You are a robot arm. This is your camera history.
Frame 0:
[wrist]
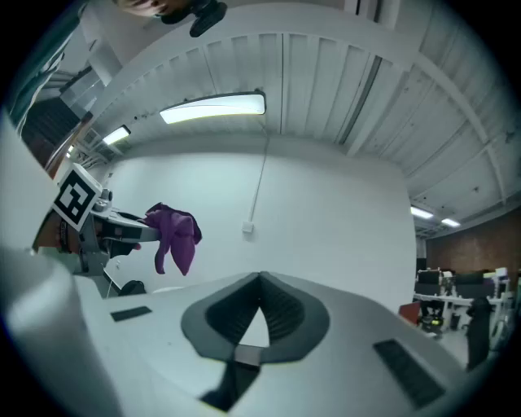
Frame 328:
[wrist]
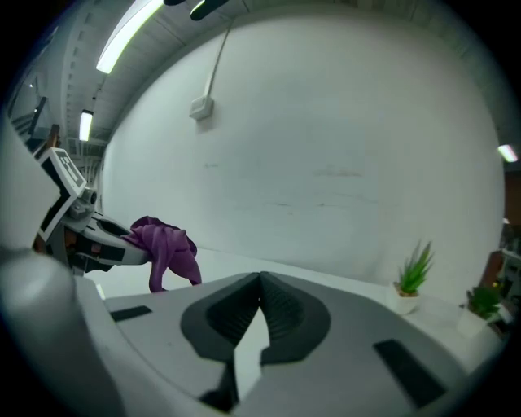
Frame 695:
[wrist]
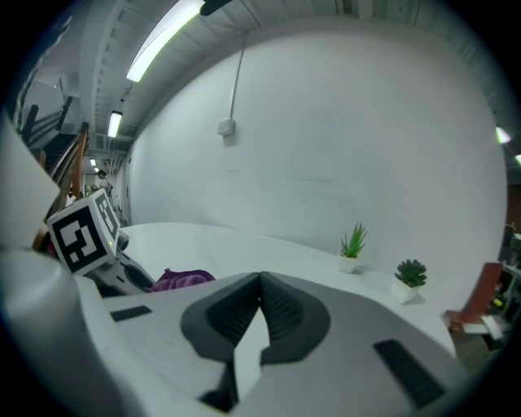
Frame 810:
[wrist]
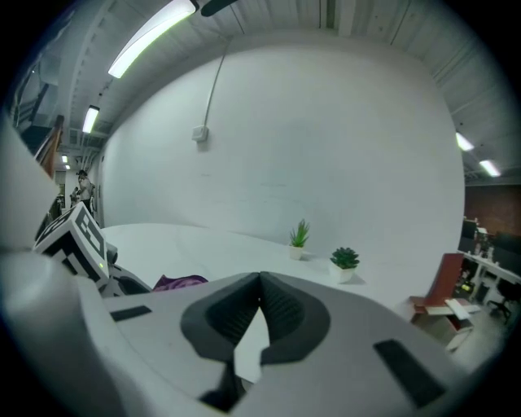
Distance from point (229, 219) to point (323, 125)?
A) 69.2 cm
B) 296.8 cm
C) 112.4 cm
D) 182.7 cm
A)
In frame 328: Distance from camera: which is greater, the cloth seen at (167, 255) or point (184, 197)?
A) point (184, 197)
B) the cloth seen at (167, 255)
A)
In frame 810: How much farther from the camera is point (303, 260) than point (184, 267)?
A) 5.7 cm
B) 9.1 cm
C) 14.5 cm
B)
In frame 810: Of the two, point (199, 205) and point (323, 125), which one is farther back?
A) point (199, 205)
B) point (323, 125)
A)
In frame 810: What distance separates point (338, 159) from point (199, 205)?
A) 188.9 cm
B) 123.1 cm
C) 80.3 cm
C)
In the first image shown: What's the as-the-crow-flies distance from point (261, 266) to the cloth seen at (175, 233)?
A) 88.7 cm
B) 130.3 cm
A)
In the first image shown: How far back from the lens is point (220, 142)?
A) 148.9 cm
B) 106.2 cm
A)
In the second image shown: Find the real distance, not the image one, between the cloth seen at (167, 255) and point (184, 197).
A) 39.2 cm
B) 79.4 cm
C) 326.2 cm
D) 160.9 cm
A)
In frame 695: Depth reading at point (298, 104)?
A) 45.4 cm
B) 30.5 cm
A)
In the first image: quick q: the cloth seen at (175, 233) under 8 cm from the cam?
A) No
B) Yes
A)
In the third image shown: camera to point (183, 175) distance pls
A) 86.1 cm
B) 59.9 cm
A)
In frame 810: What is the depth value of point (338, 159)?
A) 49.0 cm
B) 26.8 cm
A)
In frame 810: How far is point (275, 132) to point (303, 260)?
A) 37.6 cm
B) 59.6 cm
B)
